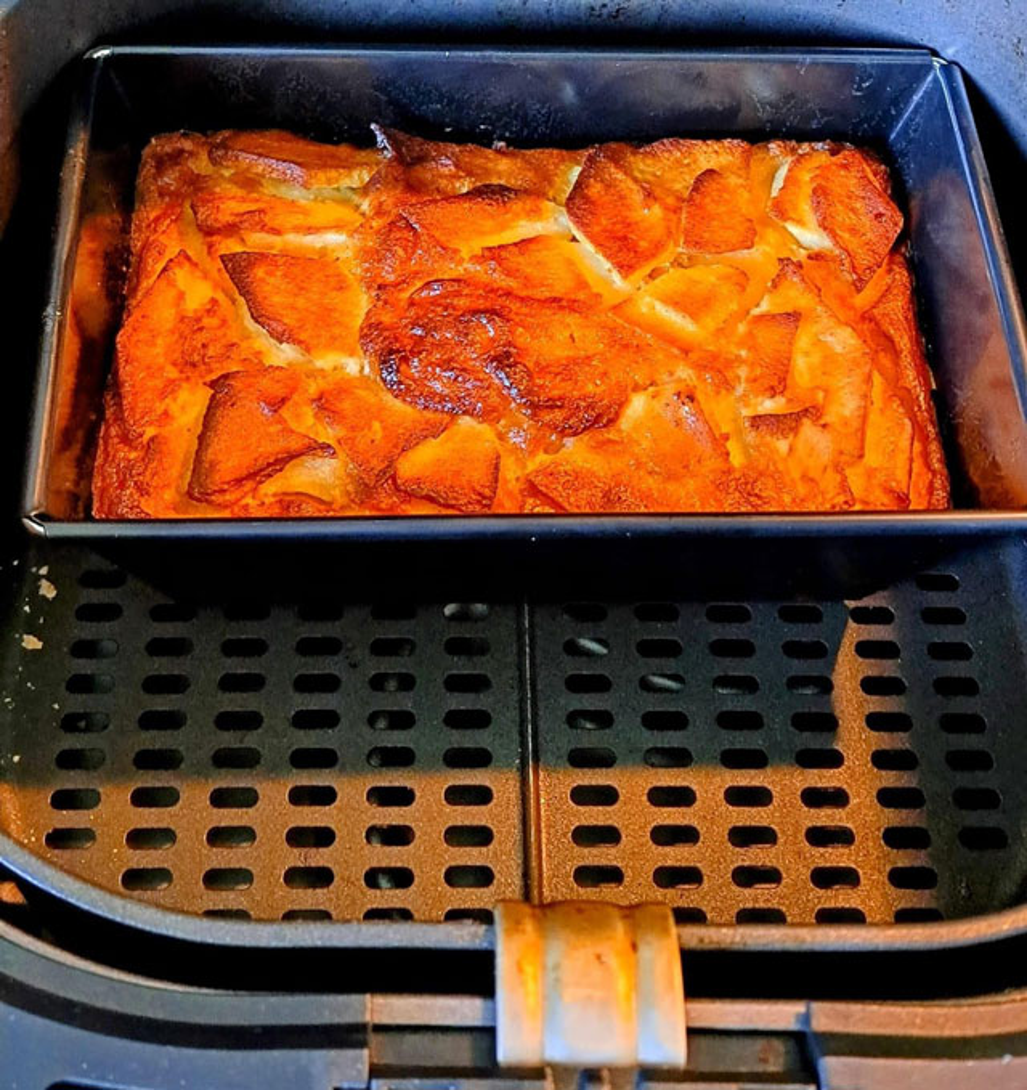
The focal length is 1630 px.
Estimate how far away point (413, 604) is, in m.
0.372
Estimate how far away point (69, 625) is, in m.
0.367
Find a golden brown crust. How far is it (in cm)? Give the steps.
Pixel: (511, 336)
Endpoints: (119, 336), (915, 336)
Span in pixels = 915 - 119 = 796 px
Physical span ≈ 18.5 cm
Depth = focal length × physical span / span in pixels = 1630 × 18.5 / 796 = 37.9 cm
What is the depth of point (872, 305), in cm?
39.4
